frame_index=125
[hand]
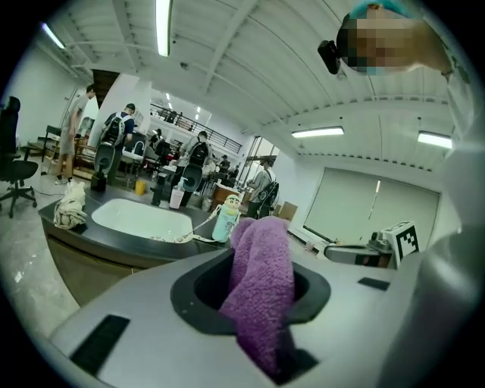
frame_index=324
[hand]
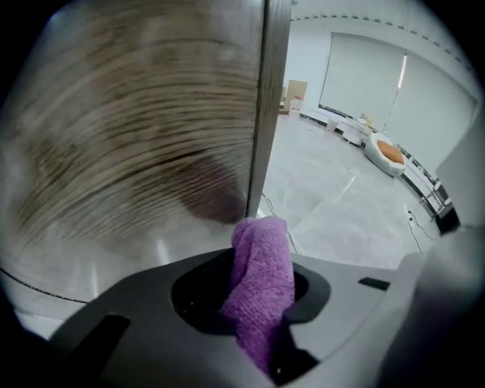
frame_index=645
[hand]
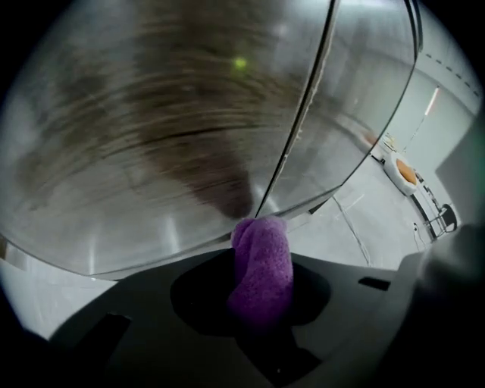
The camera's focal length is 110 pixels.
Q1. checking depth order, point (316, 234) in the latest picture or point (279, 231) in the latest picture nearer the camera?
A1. point (279, 231) in the latest picture

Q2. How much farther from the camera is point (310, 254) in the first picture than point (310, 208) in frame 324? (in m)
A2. 1.94 m

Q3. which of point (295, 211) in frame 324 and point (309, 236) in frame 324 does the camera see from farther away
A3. point (295, 211) in frame 324

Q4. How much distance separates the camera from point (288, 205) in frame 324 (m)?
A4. around 0.62 m

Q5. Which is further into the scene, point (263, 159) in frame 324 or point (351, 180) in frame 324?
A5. point (351, 180) in frame 324

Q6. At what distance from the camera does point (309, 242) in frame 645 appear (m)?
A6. around 0.44 m

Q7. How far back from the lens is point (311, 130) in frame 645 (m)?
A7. around 0.08 m

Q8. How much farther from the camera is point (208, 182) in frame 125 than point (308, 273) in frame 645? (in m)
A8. 3.13 m

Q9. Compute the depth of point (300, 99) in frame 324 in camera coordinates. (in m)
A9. around 2.14 m

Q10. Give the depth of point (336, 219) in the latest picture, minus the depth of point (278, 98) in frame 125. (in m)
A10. -1.33 m

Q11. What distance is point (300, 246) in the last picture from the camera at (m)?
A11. around 0.42 m

